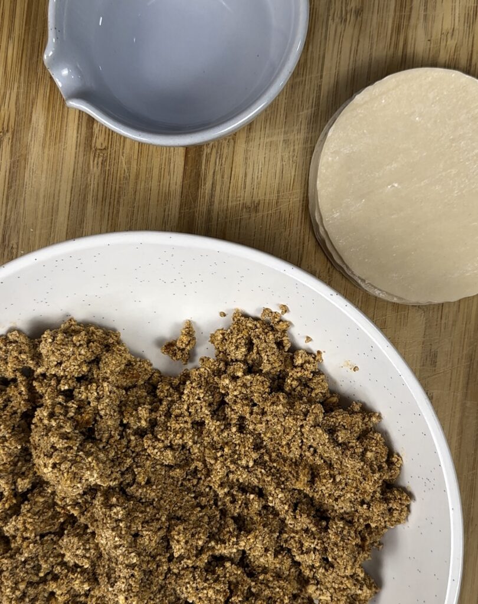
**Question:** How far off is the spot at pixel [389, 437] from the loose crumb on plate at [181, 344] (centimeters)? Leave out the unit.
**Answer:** 9.1

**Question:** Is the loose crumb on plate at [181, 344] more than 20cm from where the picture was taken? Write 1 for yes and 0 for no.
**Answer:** 1

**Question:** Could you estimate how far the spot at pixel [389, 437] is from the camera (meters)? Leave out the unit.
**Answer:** 0.300

